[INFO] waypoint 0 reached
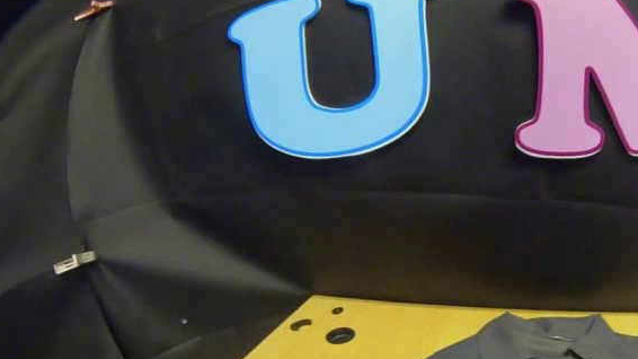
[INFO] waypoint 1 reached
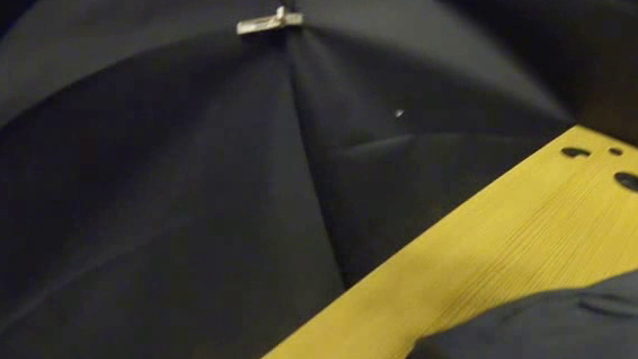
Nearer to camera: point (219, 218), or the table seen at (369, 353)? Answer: It looks like the table seen at (369, 353) is nearer.
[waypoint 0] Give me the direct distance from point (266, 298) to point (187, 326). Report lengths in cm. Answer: approx 20.7 cm
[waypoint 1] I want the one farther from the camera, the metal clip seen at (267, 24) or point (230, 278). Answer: That would be point (230, 278).
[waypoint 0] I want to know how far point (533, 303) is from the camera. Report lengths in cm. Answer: It's roughly 47.5 cm from the lens.
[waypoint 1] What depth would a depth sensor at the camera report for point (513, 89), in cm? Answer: About 51.7 cm.
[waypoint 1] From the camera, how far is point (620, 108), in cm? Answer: Point (620, 108) sits about 40.0 cm away.
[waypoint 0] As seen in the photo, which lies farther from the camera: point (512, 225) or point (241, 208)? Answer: Point (241, 208) is farther.
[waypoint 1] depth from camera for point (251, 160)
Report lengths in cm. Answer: The camera is 56.2 cm from point (251, 160).
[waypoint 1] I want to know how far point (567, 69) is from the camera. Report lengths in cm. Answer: The camera is 43.3 cm from point (567, 69).
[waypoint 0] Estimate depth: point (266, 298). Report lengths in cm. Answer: About 74.8 cm from the camera.
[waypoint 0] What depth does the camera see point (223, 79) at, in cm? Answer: Estimated at 59.3 cm.
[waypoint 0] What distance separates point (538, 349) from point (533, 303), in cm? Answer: Best guess: 12.4 cm.
